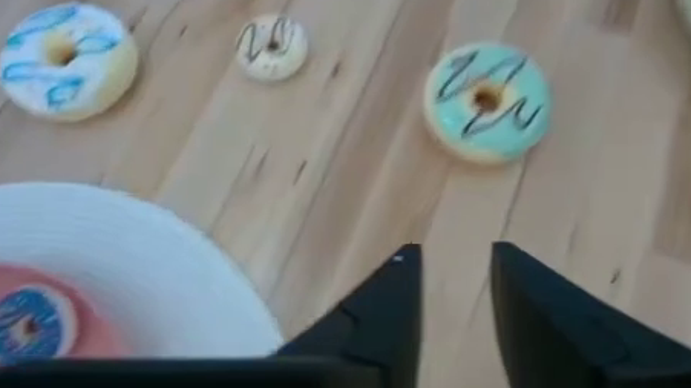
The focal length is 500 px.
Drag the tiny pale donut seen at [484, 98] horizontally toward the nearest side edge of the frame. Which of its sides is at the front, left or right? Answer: right
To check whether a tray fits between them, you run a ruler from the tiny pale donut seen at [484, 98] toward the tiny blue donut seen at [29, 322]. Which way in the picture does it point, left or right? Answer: left
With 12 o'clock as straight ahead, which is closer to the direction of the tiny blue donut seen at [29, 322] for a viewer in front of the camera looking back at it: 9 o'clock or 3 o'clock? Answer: 3 o'clock
